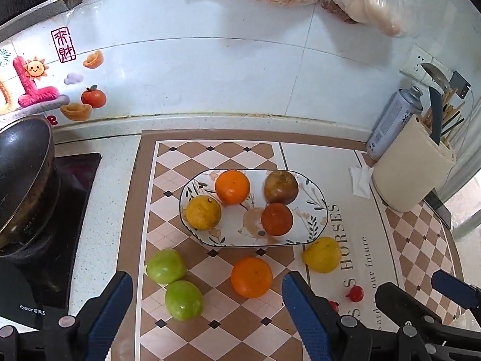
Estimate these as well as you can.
Input: To nest the green fruit at [184, 301] onto the yellow lemon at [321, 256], which horizontal direction must the green fruit at [184, 301] move as the camera sees it: right or left?
a: right
b: left
Output: a
Input: If the green fruit at [184, 301] rolls and bumps the yellow lemon, does the yellow lemon get pushed left or right as the camera sees it?
a: right
b: left
Output: a
